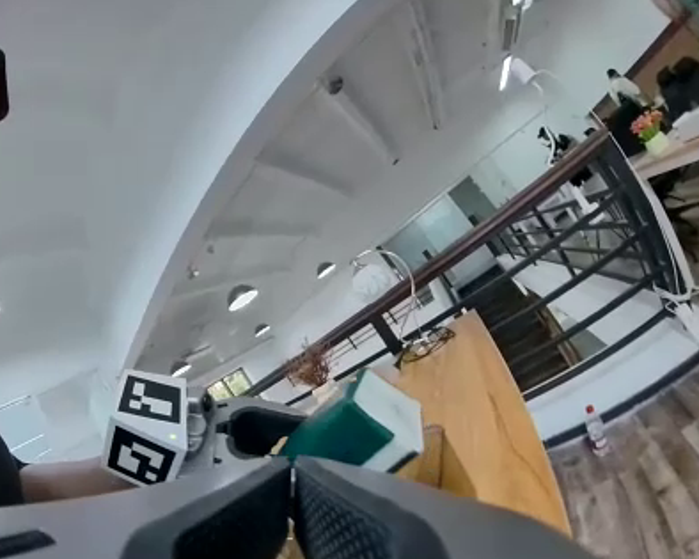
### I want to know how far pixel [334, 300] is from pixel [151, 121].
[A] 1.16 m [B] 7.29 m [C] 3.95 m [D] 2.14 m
B

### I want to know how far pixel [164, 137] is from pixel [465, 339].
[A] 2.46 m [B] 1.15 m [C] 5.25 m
A

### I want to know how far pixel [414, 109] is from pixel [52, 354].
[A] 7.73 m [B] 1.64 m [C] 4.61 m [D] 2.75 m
A

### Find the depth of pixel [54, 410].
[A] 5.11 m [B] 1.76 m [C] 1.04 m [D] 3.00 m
B

